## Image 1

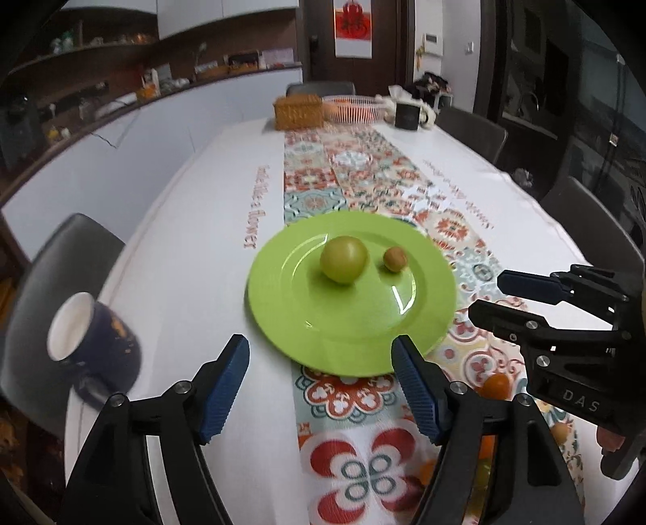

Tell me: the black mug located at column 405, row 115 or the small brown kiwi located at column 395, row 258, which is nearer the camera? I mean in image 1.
For the black mug located at column 405, row 115 versus the small brown kiwi located at column 395, row 258, closer to the camera is the small brown kiwi.
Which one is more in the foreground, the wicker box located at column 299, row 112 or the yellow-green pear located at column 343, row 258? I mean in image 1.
In the comparison between the wicker box located at column 299, row 112 and the yellow-green pear located at column 343, row 258, the closer to the camera is the yellow-green pear.
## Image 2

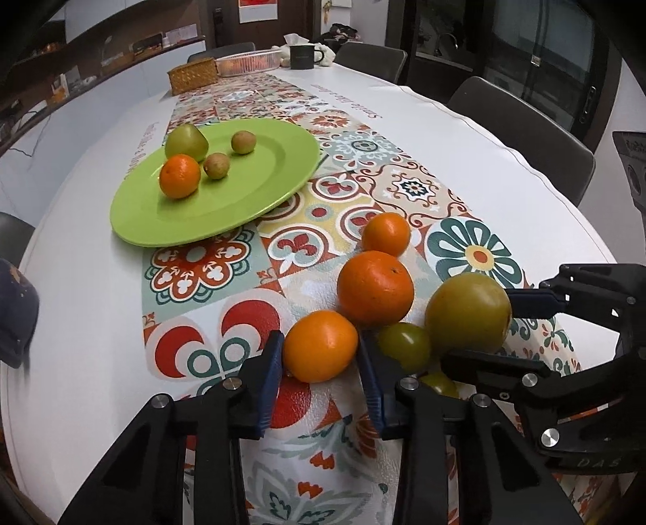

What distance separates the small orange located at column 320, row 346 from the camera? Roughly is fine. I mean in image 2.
In camera coordinates, the small orange located at column 320, row 346 has a depth of 102 mm.
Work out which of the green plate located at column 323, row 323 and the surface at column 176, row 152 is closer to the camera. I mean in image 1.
Of the surface at column 176, row 152 and the green plate located at column 323, row 323, the one nearer the lens is the green plate located at column 323, row 323.
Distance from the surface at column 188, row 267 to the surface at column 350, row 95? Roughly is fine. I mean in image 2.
A straight line from the surface at column 350, row 95 to the surface at column 188, row 267 would be 463 mm long.
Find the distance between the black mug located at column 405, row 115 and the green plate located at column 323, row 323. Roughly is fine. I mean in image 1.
The black mug located at column 405, row 115 and the green plate located at column 323, row 323 are 781 mm apart.
